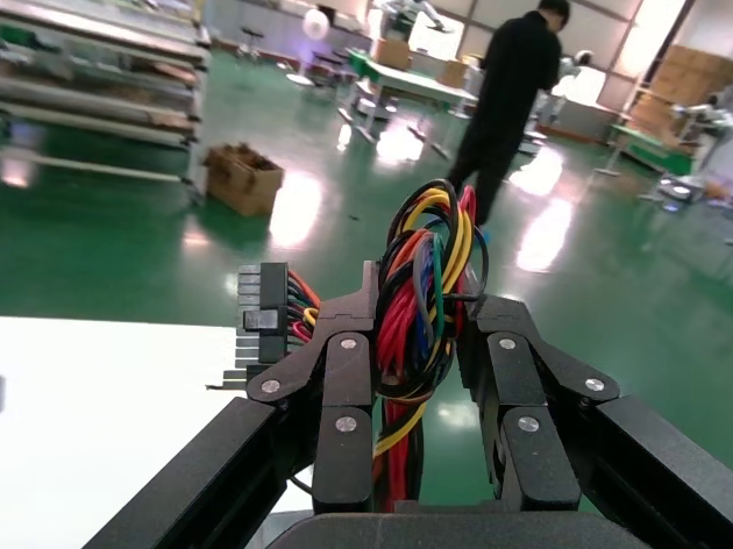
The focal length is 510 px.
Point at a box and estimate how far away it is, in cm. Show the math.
Pixel: (392, 51)
Endpoints: (372, 52), (409, 55)
Apparent size = sqrt((409 - 372)**2 + (55 - 52)**2) = 37 px
Real size ~ 35.6 cm
Distance from the camera = focal length * real size / apparent size = 510 * 35.6 / 37 = 490.7 cm
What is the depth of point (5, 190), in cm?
242.8
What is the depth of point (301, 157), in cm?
399.1
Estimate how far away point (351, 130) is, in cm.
500.6
